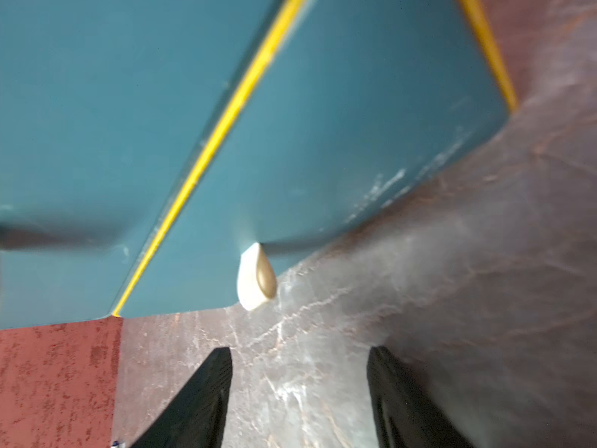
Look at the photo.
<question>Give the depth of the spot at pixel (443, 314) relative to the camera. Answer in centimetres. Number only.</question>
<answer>8.5</answer>
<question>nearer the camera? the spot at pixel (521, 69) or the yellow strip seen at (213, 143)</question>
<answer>yellow strip seen at (213, 143)</answer>
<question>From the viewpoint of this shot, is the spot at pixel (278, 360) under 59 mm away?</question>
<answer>No.</answer>
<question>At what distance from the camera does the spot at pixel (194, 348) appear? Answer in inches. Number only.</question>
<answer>9.5</answer>
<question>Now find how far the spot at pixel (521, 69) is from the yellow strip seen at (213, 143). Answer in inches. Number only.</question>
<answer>3.6</answer>
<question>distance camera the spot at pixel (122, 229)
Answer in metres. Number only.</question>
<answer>0.073</answer>
